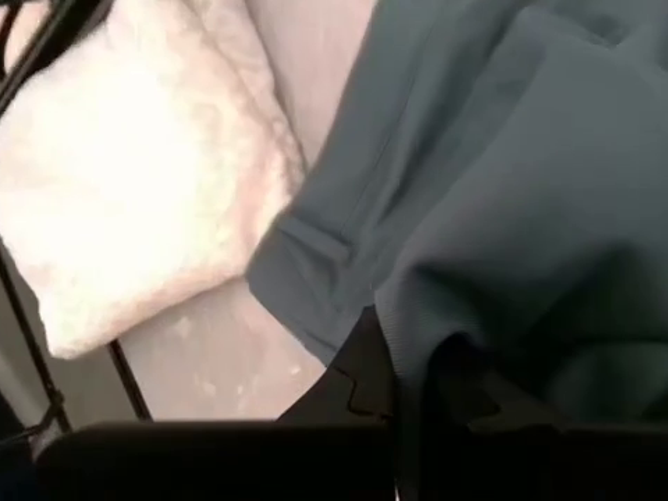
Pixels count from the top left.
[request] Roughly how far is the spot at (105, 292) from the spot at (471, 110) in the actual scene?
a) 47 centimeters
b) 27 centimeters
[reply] b
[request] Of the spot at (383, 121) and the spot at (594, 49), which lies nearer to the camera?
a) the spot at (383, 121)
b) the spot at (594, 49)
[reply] b
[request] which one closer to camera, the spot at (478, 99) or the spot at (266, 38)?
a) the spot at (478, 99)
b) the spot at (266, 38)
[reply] a
